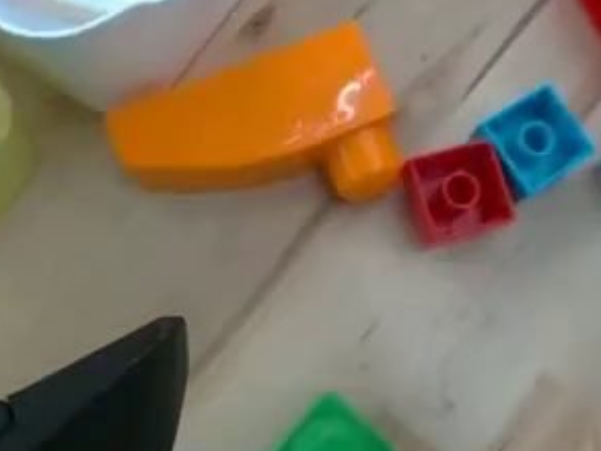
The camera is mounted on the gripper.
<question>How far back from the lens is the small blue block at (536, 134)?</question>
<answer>The small blue block at (536, 134) lies at roughly 24.9 cm from the camera.</answer>
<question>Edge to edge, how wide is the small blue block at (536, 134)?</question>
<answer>Width-wise, the small blue block at (536, 134) comes in at 3.1 cm.</answer>
